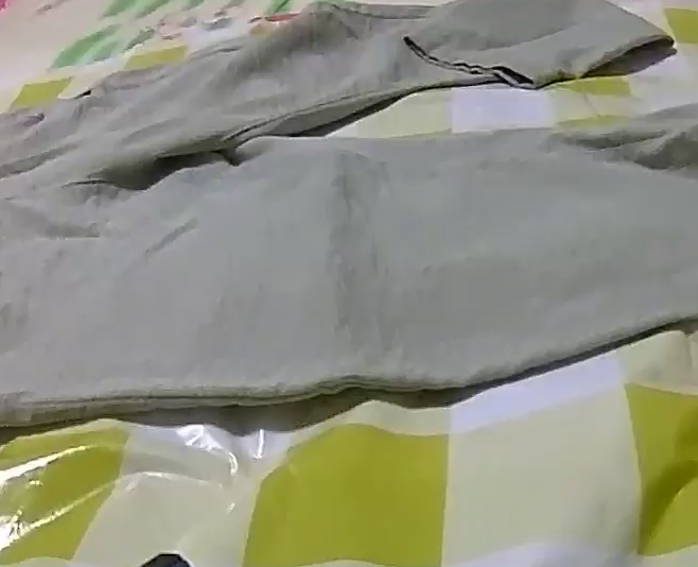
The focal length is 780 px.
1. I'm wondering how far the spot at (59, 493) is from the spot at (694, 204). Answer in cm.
26.0 centimeters
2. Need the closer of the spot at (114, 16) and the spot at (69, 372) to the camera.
the spot at (69, 372)
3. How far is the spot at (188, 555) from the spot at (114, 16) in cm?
78.5 centimeters
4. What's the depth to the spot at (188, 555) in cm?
20.4 centimeters
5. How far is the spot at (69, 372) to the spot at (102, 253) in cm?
9.6 centimeters
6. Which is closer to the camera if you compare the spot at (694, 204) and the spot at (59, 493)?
the spot at (59, 493)
